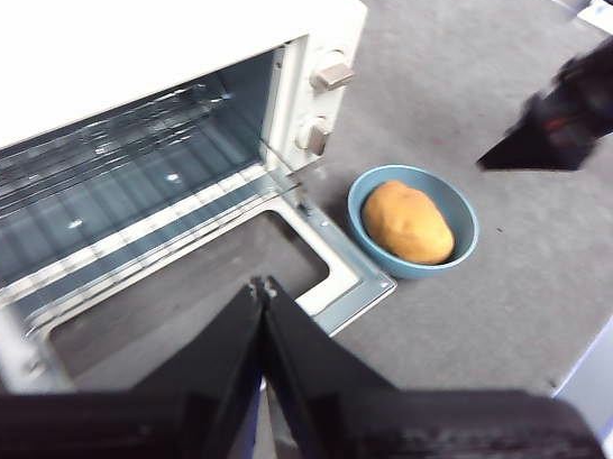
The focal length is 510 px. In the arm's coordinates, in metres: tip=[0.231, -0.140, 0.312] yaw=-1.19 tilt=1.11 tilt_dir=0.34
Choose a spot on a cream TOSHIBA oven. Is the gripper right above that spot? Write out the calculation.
Cream TOSHIBA oven: pixel (120, 89)
Where the gripper would land: below the image
Gap right in the image ≈ -0.082 m
Gap up in the image ≈ 0.202 m
Image right, in the arm's axes = (cos(yaw), sin(yaw)) = (cos(-1.19), sin(-1.19)) = (0.372, -0.928)
Image up, in the arm's axes = (-sin(yaw), cos(yaw)) = (0.928, 0.372)
Move = gap right × image right + gap up × image up = -0.082 × (0.372, -0.928) + 0.202 × (0.928, 0.372) = (0.157, 0.151) m
New position = tip + move = (0.231, -0.140) + (0.157, 0.151) = (0.388, 0.011) m
Length of the move = √(0.157² + 0.151²) = 0.218 m
Lined up (within 0.02 m)? 0.218 ≥ 0.02, so no
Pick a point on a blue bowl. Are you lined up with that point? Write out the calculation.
Blue bowl: pixel (451, 203)
Where the gripper would land: below the image
Gap right in the image ≈ 0.208 m
Gap up in the image ≈ 0.273 m
Image right, in the arm's axes = (cos(yaw), sin(yaw)) = (cos(-1.19), sin(-1.19)) = (0.372, -0.928)
Image up, in the arm's axes = (-sin(yaw), cos(yaw)) = (0.928, 0.372)
Move = gap right × image right + gap up × image up = 0.208 × (0.372, -0.928) + 0.273 × (0.928, 0.372) = (0.331, -0.091) m
New position = tip + move = (0.231, -0.140) + (0.331, -0.091) = (0.562, -0.231) m
Length of the move = √(0.331² + (-0.091)²) = 0.343 m
Lined up (within 0.02 m)? 0.343 ≥ 0.02, so no
